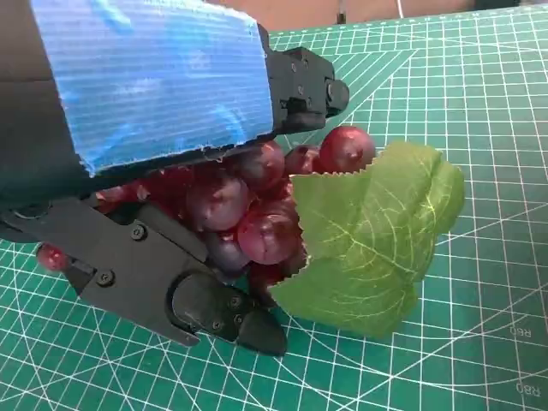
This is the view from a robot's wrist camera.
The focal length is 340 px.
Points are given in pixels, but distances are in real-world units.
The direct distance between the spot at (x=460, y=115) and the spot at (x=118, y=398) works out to 222 mm.
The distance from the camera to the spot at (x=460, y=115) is 189 mm.
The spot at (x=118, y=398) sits 139 mm from the camera.
